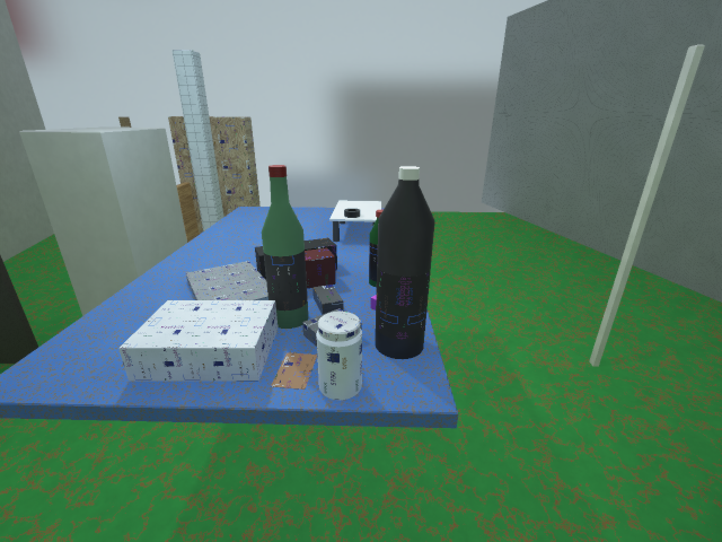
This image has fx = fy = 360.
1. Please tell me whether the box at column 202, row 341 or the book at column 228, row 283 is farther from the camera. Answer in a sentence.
Given the box at column 202, row 341 and the book at column 228, row 283, the farther one from the lens is the book.
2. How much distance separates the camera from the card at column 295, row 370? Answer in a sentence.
The distance between the lens and the card at column 295, row 370 is 583 mm.
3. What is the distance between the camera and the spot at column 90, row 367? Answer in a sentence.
The camera sees the spot at column 90, row 367 at a depth of 588 mm.
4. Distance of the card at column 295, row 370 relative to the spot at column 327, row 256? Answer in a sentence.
As the crow flies, the spot at column 327, row 256 to the card at column 295, row 370 is 334 mm.
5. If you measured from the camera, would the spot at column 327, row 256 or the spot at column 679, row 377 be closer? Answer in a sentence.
Between the spot at column 679, row 377 and the spot at column 327, row 256, the nearer to the camera turns out to be the spot at column 327, row 256.
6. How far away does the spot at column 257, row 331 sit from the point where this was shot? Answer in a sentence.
From where the picture was taken, the spot at column 257, row 331 is about 577 mm away.
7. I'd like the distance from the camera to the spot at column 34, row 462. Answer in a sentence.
Seen from the camera, the spot at column 34, row 462 lies at a depth of 1434 mm.
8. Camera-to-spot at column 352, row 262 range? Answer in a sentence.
The range from the camera to the spot at column 352, row 262 is 1015 mm.
